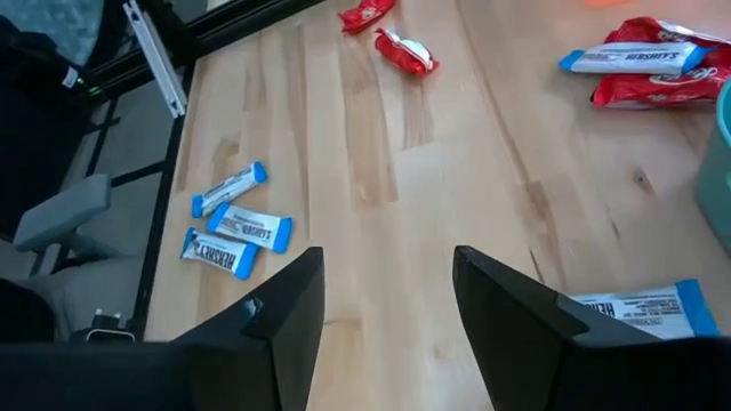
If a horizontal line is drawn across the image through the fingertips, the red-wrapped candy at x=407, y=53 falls above it.
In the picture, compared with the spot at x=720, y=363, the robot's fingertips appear higher.
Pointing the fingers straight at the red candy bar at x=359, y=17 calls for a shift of 1.7 centimetres to the left and 10.5 centimetres up.
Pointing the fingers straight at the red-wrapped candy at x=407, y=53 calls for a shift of 3.1 centimetres to the right and 6.5 centimetres up.
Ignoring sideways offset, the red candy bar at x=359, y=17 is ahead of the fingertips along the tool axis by 38.3 centimetres.
